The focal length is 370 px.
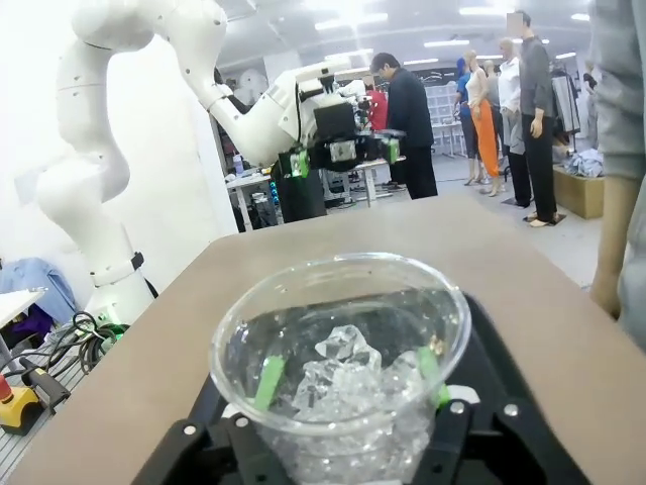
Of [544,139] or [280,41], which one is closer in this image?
[544,139]

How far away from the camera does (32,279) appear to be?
1719mm

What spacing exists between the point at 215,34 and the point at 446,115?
5.995 m

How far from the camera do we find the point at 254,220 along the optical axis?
3150 mm

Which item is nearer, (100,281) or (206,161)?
(100,281)

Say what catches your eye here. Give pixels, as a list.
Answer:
- cup (343, 365)

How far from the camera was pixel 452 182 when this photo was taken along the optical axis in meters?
4.627

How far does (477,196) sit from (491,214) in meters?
3.610

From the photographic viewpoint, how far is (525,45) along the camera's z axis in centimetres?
223.1

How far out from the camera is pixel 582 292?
324 mm

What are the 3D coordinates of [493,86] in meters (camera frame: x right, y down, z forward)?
(1.971, -1.947, 3.575)

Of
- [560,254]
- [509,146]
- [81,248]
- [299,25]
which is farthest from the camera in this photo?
[299,25]

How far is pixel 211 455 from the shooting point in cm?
9.6

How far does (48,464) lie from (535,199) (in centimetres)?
341.6

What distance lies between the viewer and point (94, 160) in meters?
0.593

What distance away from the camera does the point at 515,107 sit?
2.934m

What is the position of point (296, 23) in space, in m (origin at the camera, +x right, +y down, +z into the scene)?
(-0.352, -2.971, 4.011)

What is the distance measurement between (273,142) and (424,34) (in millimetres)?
6015
